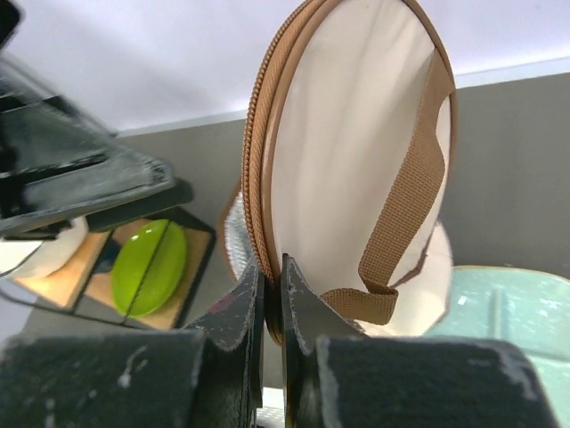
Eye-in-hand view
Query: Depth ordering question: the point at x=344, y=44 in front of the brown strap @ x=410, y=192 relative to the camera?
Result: yes
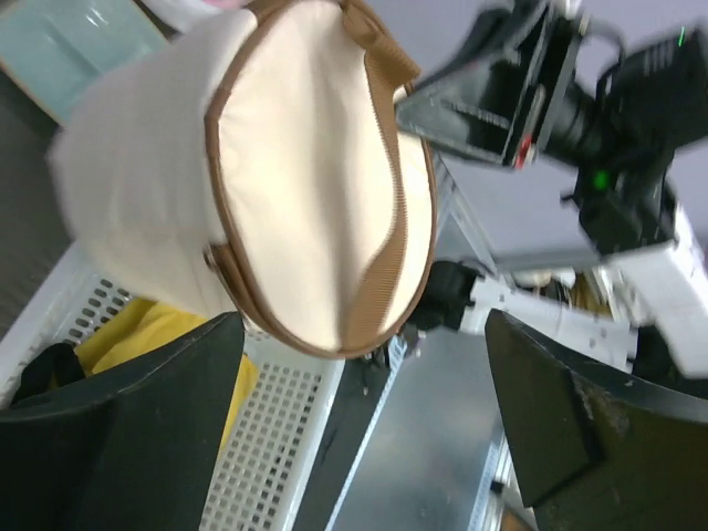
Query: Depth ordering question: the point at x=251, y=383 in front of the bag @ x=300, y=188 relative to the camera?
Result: no
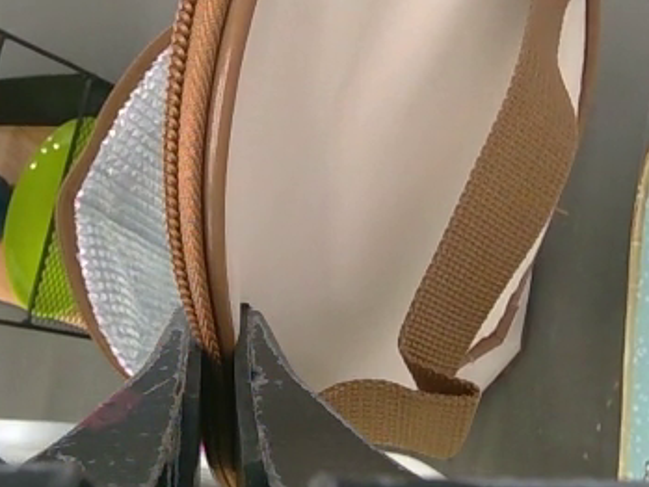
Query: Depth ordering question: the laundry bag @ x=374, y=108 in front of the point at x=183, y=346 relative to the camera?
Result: no
